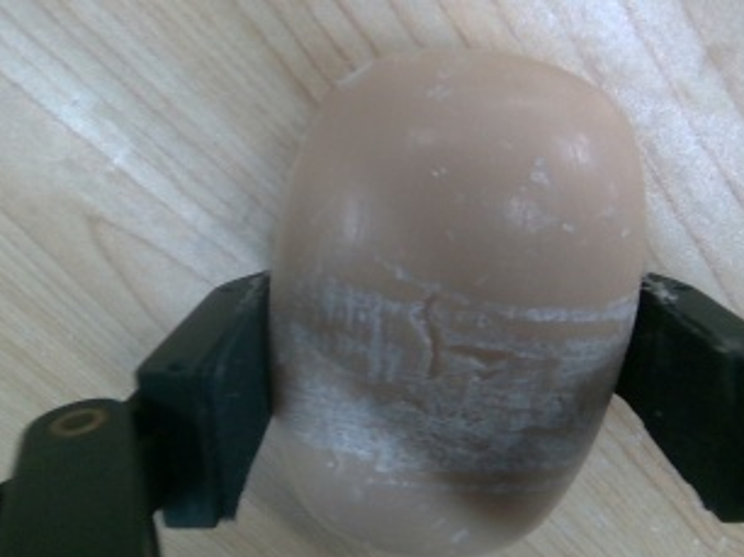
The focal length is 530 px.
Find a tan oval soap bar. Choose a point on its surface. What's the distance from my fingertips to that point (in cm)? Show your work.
Where the fingertips would meet: pixel (461, 332), depth ≈ 11.2 cm
Tan oval soap bar: pixel (458, 293), depth ≈ 7.0 cm
Ahead = object depth - fingertip depth = 7.0 - 11.2 = -4.2 cm
Right of the fingertips ≈ -0.4 cm
Down from the fingertips ≈ -0.8 cm
Total distance = √(ahead² + right² + down²) = √((-4.2)² + (-0.4)² + (-0.8)²) = 4.3 cm
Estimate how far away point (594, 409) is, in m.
0.081
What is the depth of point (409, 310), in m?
0.071
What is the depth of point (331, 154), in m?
0.072
